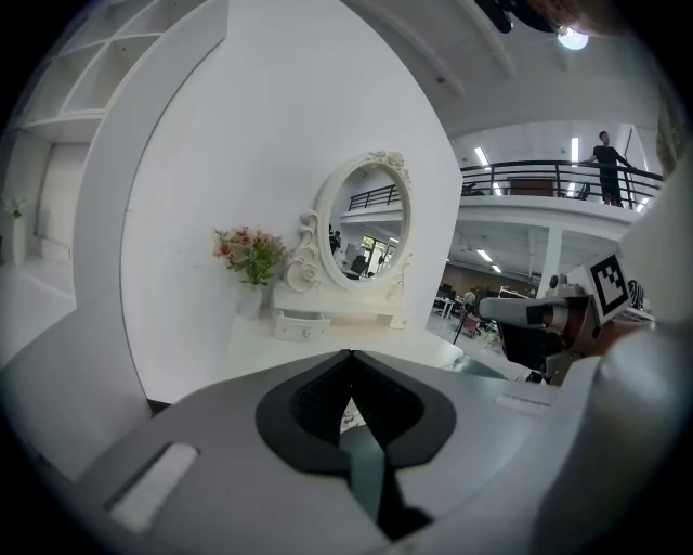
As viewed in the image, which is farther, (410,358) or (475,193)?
(475,193)

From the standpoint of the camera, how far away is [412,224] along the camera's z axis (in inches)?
32.94

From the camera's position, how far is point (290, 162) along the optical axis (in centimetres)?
53.0

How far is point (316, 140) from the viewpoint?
0.55 metres

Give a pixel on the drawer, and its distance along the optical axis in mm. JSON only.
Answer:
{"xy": [301, 322], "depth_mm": 479}

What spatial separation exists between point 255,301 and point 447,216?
4.489 ft

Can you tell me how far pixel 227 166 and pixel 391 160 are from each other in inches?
26.90

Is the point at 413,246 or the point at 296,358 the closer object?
the point at 296,358

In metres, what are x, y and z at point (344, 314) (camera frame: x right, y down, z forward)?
(-0.008, 0.164, 0.674)

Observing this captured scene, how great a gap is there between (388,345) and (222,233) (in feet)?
2.26

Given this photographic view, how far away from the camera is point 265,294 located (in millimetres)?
585

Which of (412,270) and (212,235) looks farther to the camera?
(412,270)

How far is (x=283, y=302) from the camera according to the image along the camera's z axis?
52.0 cm

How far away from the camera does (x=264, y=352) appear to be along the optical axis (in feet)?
1.25

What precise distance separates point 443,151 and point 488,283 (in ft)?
19.21

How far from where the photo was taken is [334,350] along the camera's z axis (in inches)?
19.10

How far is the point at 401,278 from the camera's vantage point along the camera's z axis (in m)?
0.90

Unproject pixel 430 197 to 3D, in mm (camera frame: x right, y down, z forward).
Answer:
(549, -512, 948)
